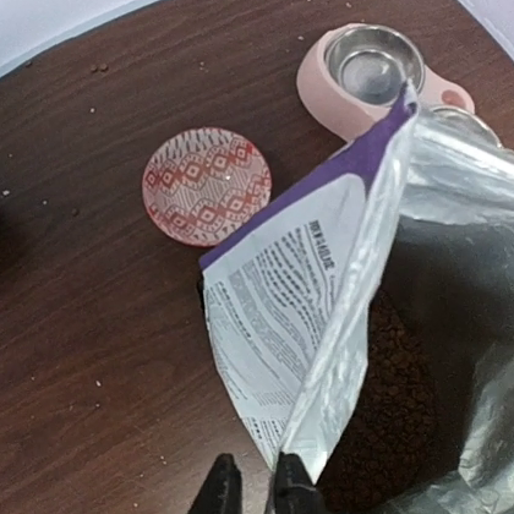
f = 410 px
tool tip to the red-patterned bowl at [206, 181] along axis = 34 cm.
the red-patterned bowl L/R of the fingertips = Left.
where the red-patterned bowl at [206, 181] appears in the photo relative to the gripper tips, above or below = Above.
